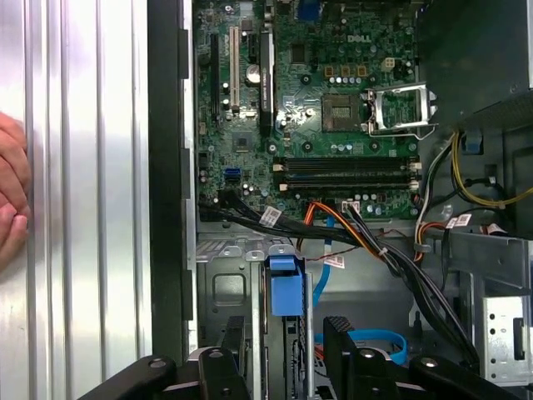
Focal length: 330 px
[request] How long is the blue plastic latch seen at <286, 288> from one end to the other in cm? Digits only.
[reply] 4.1
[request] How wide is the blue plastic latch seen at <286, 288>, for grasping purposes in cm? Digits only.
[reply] 2.1
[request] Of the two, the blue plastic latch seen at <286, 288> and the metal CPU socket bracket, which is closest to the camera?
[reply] blue plastic latch
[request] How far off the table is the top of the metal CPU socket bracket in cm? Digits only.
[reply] 4.1
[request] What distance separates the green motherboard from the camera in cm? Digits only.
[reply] 36.8
